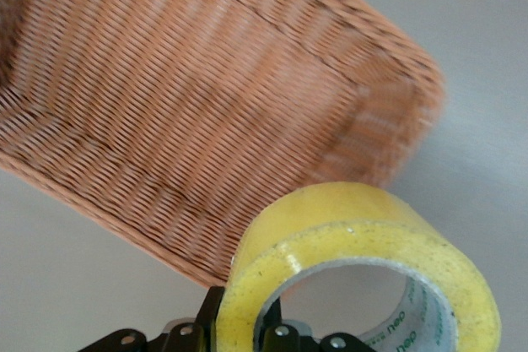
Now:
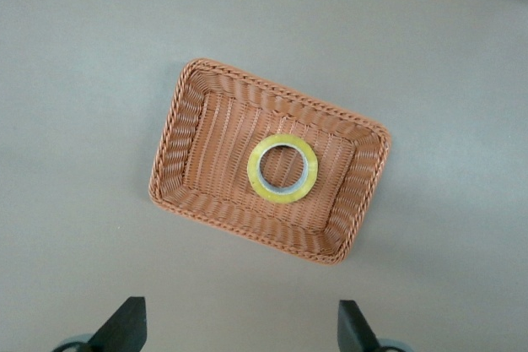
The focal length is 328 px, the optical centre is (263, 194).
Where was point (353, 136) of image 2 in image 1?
[364, 75]
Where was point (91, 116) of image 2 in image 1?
out of view
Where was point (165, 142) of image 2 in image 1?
out of view
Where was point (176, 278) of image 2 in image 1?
[7, 245]
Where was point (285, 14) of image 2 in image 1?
out of view
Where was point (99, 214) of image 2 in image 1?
out of view
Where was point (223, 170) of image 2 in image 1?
[91, 78]
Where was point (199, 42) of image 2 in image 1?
out of view
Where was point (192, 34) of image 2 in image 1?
out of view
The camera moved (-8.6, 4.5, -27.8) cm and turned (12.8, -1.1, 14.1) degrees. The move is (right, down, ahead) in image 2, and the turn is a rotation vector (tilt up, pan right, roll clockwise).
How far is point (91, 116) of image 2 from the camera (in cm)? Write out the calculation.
In image 1: out of view, so can't triangulate
Depth by eye ≈ 56.8 cm
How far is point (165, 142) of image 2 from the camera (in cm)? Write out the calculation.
In image 1: out of view, so can't triangulate
Depth by eye ≈ 51.1 cm
